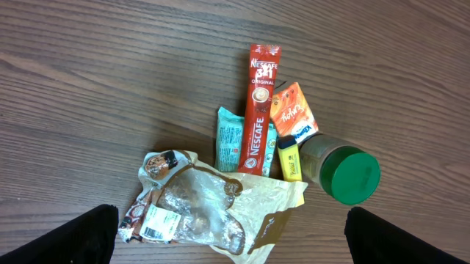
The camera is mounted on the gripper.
In the direction the gripper is pointing, how far off is the snack packet @ (201, 205)?
[1] 158 mm [2] 298 mm [3] 84 mm

[1] 158 mm

TCP to the red stick packet @ (265, 53), side/vertical/depth components?
[1] 33 mm left, then 41 mm up, then 191 mm forward [2] 33 mm right, then 41 mm down, then 191 mm forward [3] 33 mm right, then 41 mm up, then 191 mm forward [4] 33 mm left, then 41 mm down, then 191 mm forward

[3] 33 mm right, then 41 mm up, then 191 mm forward

left or right of the jaws: the green-lidded jar
[1] right [2] left

[1] right

Horizontally speaking, is the snack packet @ (201, 205) right of the tool tip?
[1] No [2] Yes

[1] No

left or right of the jaws: the snack bag @ (292, 118)
[1] right [2] left

[1] right

Find the depth of the snack bag @ (292, 118).
[1] 156 mm [2] 300 mm

[2] 300 mm

How far should the end effector advance along its axis to be level with the green-lidded jar?
[1] 86 mm [2] 49 mm [3] 263 mm [4] 150 mm

[4] 150 mm

